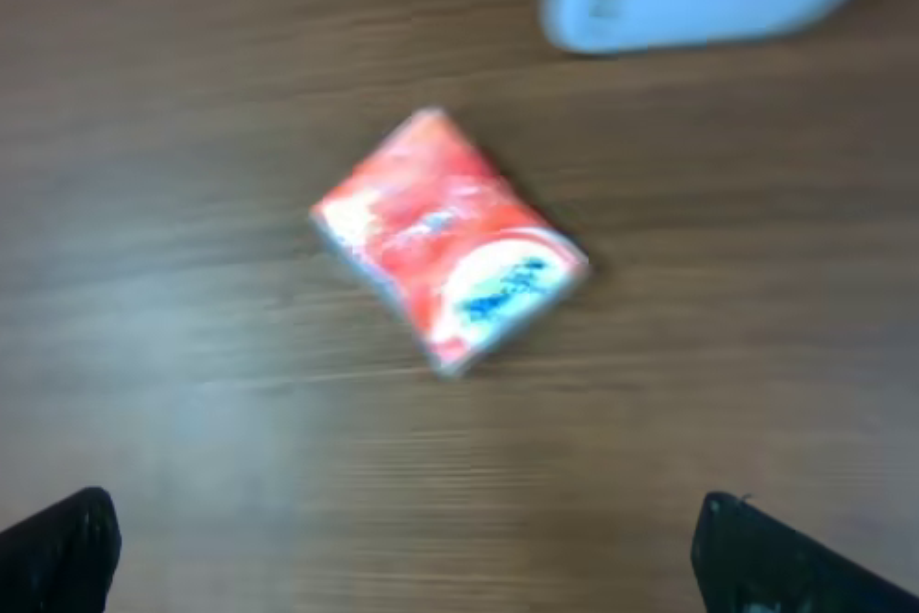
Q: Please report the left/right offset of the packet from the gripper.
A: Right 1.3 centimeters.
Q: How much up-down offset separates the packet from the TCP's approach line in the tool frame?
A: Up 0.9 centimeters.
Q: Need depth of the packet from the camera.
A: 19.1 centimeters.
